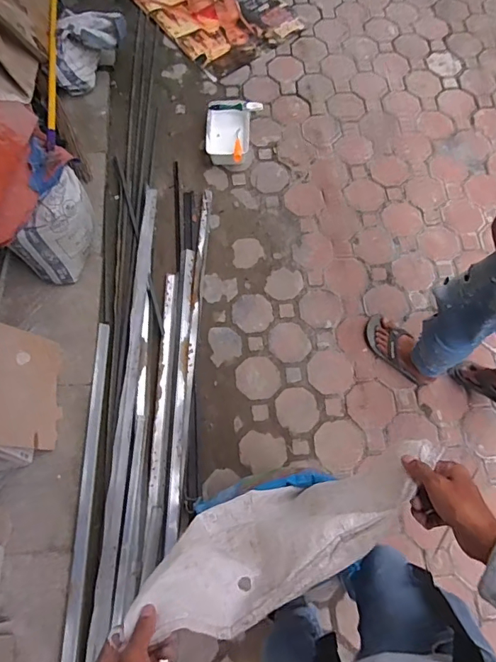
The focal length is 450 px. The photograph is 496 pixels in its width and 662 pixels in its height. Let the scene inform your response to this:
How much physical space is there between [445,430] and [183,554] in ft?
3.394

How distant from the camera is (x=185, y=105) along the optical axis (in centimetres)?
177.3

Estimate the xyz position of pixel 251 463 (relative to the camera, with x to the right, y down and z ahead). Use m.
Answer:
(0.011, 0.388, 1.329)

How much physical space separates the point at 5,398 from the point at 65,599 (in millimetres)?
541

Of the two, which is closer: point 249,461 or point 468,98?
point 249,461

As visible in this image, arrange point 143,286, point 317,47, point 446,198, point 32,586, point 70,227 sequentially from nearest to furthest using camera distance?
point 32,586, point 70,227, point 143,286, point 446,198, point 317,47

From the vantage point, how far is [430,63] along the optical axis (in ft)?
6.145

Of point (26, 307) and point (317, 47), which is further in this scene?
point (317, 47)

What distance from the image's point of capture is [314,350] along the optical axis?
1.449m

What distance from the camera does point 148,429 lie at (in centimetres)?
134.2

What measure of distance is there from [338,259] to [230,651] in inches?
46.93

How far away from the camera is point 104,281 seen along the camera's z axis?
149.3 centimetres

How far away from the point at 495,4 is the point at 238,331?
190.1cm

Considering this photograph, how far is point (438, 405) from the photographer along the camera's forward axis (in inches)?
53.98

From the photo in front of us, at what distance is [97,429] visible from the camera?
4.336 ft

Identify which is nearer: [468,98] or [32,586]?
[32,586]

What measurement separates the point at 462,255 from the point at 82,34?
1555 millimetres

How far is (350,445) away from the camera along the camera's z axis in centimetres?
134.8

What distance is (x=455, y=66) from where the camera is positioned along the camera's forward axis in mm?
1857

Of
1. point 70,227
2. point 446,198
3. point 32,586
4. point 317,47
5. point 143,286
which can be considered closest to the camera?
point 32,586

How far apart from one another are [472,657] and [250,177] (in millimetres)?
1531

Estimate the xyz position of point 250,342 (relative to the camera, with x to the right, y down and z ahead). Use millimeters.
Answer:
(8, 38, 1461)

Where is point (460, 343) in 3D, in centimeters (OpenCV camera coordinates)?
(46.2, 2.7, 99.0)
